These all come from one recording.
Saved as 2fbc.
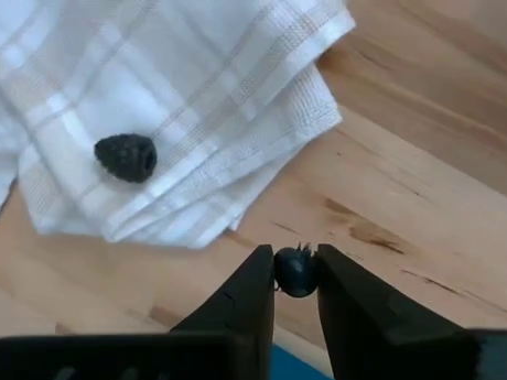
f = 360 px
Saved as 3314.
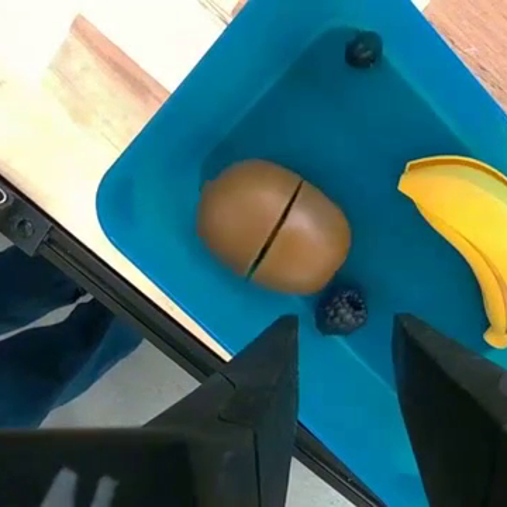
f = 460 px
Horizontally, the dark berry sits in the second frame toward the right.
